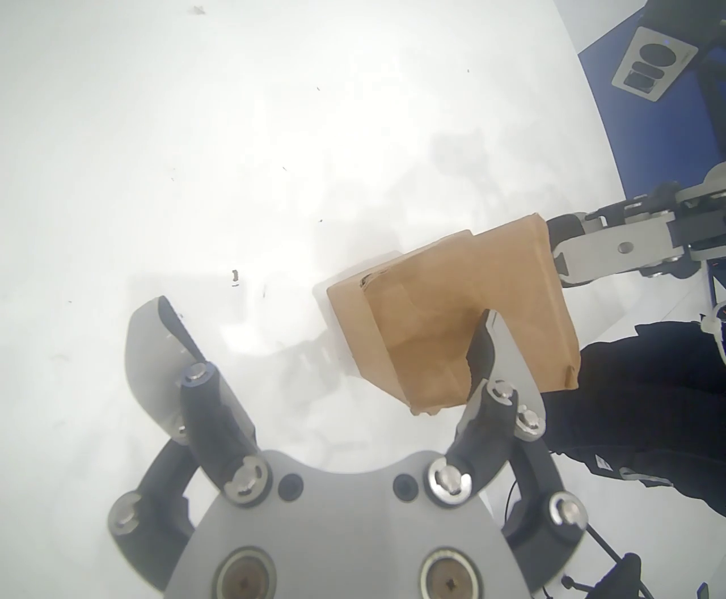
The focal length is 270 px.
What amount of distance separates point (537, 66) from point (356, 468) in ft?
1.610

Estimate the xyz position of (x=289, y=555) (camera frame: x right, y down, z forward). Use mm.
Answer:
(-12, 48, 48)

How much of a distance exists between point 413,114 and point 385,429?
0.283 metres

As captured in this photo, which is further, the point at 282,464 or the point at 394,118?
the point at 394,118

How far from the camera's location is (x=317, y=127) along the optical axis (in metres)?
0.217

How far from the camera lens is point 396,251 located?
0.236 meters

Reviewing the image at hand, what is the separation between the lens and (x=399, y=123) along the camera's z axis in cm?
24.2

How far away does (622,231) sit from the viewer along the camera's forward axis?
0.115 meters

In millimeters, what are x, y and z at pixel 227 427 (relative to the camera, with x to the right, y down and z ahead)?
(-32, 32, 67)

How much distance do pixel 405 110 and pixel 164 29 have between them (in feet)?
0.659

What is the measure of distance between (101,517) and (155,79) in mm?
299

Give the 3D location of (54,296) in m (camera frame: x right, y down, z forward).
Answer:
(-0.188, -0.002, 0.158)

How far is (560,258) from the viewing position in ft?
0.421

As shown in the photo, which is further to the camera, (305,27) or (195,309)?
(305,27)

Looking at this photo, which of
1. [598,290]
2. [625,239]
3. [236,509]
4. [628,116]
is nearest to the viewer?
[236,509]

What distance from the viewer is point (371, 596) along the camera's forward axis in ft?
0.144

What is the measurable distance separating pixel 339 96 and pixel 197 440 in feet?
0.860

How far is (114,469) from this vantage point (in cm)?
16.3

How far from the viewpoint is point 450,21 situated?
0.879 ft

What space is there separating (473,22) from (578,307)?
348mm

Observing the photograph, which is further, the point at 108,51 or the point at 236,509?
the point at 108,51

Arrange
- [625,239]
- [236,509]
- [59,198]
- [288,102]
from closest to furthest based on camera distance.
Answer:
[236,509] → [625,239] → [59,198] → [288,102]

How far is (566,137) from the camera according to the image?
1.050 feet
